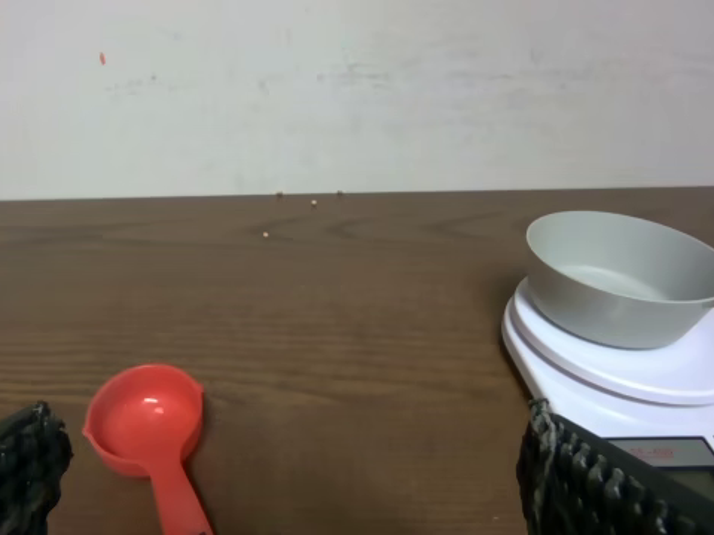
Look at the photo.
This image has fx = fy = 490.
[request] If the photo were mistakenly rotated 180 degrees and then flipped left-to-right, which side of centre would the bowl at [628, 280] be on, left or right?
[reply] Right
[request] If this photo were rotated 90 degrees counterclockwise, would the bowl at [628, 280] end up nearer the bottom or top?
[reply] Top
